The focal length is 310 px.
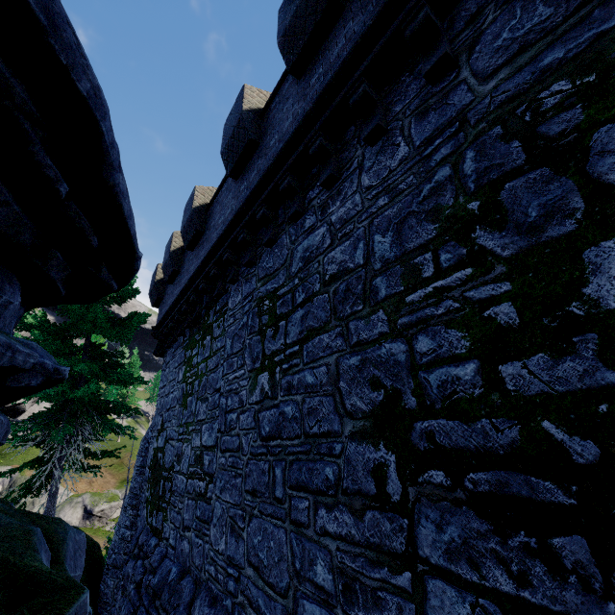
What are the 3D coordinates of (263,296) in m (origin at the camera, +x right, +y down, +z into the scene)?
(-0.92, -0.23, 6.45)

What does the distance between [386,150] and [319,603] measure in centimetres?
558

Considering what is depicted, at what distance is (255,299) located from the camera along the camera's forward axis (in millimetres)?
6789

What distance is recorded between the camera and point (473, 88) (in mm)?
3213

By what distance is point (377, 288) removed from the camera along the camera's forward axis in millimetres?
3758

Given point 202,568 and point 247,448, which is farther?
point 202,568

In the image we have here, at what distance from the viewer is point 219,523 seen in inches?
233

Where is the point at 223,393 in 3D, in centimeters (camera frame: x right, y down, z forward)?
(-196, 200, 716)

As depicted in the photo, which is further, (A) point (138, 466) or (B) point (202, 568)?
(A) point (138, 466)

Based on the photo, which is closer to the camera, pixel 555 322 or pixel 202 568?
pixel 555 322

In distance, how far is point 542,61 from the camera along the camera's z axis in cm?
268

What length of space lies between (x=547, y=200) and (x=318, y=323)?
9.82 ft

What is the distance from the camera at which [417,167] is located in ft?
11.9

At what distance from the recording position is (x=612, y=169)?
212 cm

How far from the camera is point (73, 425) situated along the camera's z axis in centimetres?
1224

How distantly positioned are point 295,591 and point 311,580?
41 centimetres

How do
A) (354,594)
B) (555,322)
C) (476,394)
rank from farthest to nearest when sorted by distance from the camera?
(354,594) → (476,394) → (555,322)

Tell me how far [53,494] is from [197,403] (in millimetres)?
8005

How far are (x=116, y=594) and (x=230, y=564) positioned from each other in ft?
32.0

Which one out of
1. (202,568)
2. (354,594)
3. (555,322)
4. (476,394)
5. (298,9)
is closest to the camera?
(555,322)

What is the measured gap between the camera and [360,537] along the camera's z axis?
3193 mm

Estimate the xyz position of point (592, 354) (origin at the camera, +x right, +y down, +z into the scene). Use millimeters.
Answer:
(1864, 305, 2012)

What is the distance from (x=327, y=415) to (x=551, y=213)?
3.15 m
